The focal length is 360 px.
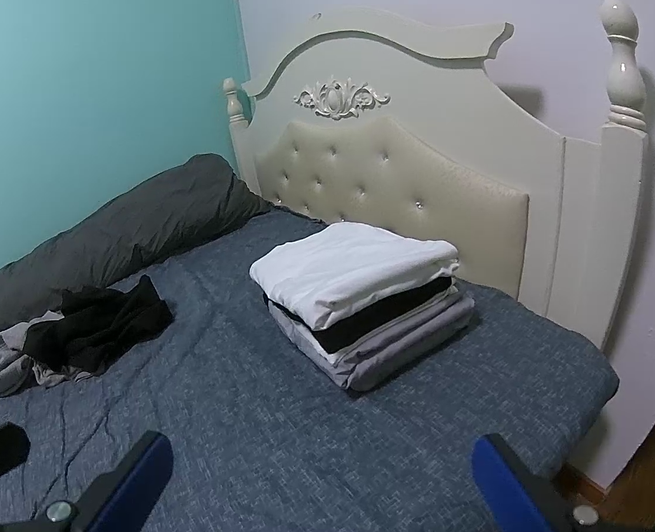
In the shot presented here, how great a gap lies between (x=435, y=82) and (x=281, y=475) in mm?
727

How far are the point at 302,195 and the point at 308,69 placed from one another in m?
0.421

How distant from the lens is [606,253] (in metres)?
0.470

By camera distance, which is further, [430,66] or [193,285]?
[193,285]

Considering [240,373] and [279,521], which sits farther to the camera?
[240,373]

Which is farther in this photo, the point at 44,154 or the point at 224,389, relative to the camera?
the point at 44,154

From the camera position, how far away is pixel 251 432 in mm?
487

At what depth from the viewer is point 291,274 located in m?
0.635

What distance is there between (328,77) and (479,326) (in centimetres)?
71.8

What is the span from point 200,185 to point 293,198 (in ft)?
1.080

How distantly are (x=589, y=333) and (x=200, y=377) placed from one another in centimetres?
73.2

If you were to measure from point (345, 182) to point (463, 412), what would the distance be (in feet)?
2.298

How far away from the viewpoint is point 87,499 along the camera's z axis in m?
0.060

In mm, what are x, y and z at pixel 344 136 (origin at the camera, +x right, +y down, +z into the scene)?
(44, -340, 912)

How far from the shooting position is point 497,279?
26.74 inches

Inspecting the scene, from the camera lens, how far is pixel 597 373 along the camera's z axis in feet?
1.413

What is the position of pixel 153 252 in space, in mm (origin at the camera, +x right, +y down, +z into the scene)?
(-580, -62, 1123)

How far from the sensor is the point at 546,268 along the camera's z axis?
1.934 feet

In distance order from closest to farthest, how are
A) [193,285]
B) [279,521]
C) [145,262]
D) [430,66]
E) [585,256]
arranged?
[279,521], [585,256], [430,66], [193,285], [145,262]

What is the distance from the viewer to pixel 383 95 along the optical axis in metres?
0.757

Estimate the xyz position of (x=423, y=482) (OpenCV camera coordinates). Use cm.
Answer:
(11.3, 24.4, 35.3)

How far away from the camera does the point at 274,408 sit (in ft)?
1.711

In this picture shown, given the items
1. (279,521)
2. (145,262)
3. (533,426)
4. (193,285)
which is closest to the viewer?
(279,521)
